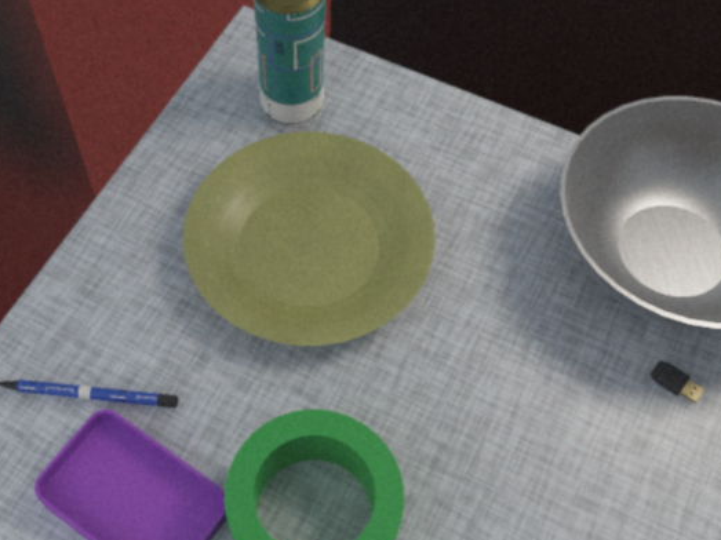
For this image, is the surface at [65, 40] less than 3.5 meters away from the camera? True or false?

true

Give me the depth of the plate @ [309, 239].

around 0.755 meters

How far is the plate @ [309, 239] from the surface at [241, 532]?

around 0.245 meters

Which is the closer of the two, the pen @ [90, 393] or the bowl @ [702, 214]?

the pen

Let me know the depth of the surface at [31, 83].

around 1.124 meters

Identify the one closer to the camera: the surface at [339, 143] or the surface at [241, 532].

the surface at [241, 532]

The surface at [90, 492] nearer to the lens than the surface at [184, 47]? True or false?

true

